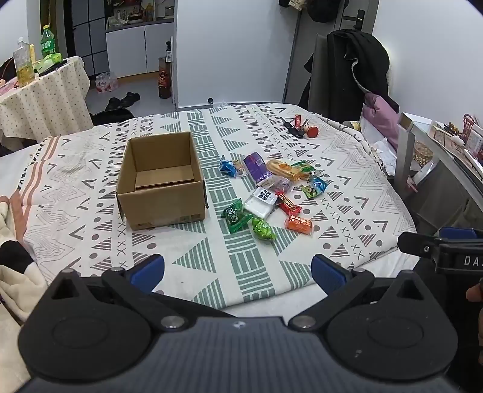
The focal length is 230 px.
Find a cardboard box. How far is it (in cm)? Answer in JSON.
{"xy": [160, 190], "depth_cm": 36.1}
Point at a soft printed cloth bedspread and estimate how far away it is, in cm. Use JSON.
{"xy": [76, 228], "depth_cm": 40.5}
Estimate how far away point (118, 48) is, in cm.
198.4
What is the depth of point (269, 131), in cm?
72.7
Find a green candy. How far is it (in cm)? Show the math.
Position in the image: (237, 219)
Opposite edges: (228, 206), (243, 226)
Apparent span = sqrt((243 - 228)**2 + (226 - 206)**2) = 25 px
True span ~ 4.9 cm
Depth = focal length * true span / apparent span = 230 * 4.9 / 25 = 45.1 cm
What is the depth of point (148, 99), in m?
1.95
